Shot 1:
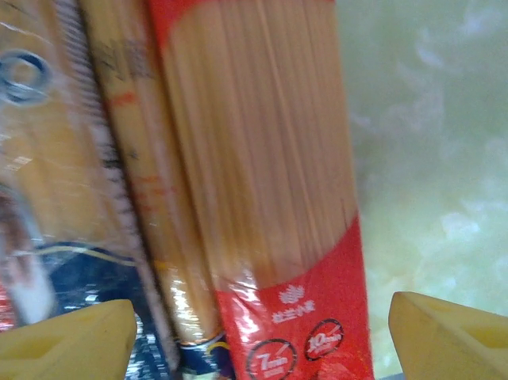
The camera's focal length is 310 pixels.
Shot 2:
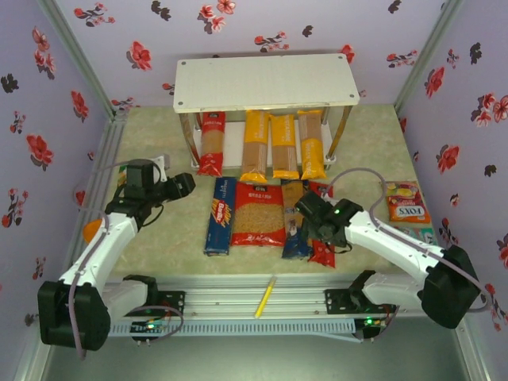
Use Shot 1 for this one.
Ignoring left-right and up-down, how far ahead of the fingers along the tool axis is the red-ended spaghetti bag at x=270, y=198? It's 40 mm.
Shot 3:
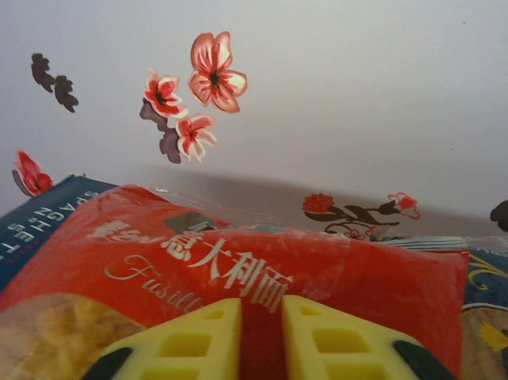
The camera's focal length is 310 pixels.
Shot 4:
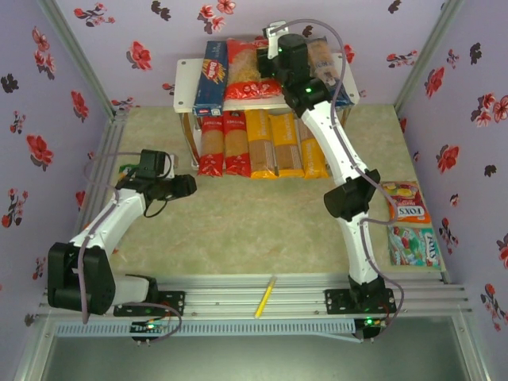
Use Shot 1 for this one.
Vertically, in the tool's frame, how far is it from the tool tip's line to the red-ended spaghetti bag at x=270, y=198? Offset is 18 mm up.
